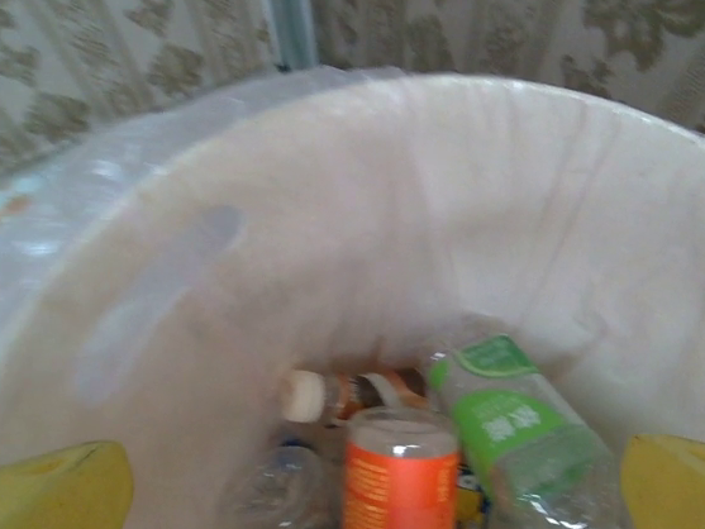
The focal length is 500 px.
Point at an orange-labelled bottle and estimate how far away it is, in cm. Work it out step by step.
Pixel: (398, 500)
Opposite edges: (344, 489), (456, 495)
Size in pixels = sqrt((456 - 344)^2 + (495 - 489)^2) = 112 px
Actual size: about 5.5 cm
Depth = focal length * actual size / size in pixels = 500 * 5.5 / 112 = 24.6 cm
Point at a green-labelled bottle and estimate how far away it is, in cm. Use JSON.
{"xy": [518, 437], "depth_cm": 23.7}
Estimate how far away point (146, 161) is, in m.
0.156
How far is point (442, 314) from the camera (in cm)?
30.4
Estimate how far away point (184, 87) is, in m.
0.604
